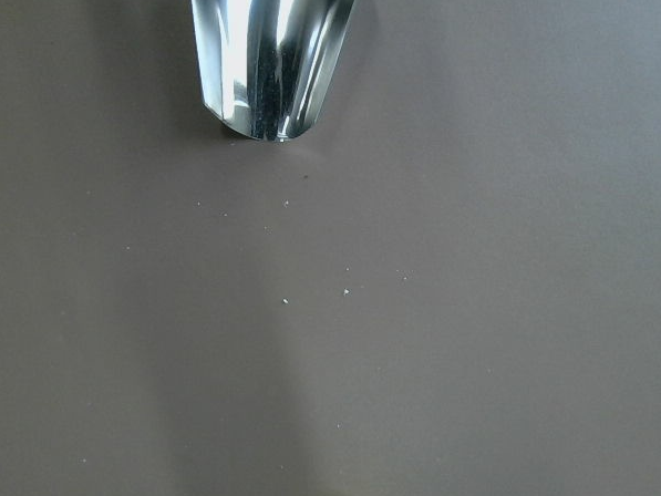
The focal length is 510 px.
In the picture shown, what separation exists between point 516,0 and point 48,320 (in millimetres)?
360

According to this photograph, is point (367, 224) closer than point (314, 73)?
No

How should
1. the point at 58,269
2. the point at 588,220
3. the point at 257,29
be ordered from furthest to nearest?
the point at 58,269
the point at 588,220
the point at 257,29

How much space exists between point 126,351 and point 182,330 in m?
0.040

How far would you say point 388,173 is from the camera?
0.320 m

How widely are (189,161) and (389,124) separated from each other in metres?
0.128

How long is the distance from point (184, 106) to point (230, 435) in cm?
21.5

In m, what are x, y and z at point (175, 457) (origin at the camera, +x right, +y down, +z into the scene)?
(-0.102, 0.138, 0.340)

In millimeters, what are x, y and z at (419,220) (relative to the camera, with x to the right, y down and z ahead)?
(56, -17, 321)

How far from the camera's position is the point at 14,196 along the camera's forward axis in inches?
13.15

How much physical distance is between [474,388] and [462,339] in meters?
0.032

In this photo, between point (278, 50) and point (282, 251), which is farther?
point (282, 251)

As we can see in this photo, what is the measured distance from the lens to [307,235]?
0.326m

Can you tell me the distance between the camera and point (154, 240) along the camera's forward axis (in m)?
0.331

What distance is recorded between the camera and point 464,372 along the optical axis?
0.326 meters

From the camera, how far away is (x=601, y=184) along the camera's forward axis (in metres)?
0.313

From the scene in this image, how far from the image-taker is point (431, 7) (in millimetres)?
311

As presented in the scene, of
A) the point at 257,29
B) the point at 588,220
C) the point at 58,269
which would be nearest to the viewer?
the point at 257,29

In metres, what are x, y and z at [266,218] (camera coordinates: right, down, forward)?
(-0.041, -0.019, 0.326)

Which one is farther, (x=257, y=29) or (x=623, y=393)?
(x=623, y=393)

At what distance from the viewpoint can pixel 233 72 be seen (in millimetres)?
299

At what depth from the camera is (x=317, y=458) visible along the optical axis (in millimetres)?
335

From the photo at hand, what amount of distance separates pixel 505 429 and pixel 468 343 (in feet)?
0.197
